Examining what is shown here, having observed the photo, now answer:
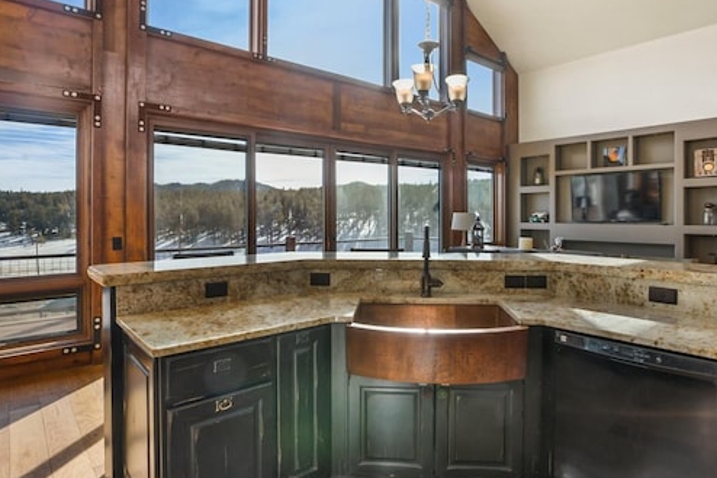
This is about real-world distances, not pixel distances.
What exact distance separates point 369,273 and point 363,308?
0.27 meters

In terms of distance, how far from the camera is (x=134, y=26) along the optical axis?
4.05 meters

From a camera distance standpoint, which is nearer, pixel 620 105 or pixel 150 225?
pixel 150 225

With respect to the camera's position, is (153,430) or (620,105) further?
(620,105)

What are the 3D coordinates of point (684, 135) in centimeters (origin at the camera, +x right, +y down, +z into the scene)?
(437, -139, 594)

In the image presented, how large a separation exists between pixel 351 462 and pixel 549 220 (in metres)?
6.52

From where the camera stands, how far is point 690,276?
202 centimetres

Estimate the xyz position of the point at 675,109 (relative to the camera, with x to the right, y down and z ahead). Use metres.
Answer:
(4.50, -1.84, 6.27)

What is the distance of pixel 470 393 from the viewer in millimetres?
2035

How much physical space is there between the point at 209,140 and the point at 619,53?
20.6 ft

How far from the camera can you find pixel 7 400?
3.27 metres

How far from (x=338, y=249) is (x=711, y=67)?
558 cm

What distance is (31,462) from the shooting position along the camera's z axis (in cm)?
243

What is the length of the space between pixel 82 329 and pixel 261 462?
9.59 feet

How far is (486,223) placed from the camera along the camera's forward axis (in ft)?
26.1

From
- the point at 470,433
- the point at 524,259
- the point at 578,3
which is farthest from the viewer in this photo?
the point at 578,3

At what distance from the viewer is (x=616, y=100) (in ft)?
22.6

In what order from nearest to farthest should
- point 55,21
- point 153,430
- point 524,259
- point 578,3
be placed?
point 153,430 → point 524,259 → point 55,21 → point 578,3

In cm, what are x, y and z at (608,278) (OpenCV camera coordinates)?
(128, 20, 230)

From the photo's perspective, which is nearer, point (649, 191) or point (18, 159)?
point (18, 159)

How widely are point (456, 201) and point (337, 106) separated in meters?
2.56

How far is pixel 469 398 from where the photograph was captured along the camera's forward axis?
2.04m

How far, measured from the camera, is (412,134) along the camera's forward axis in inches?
254
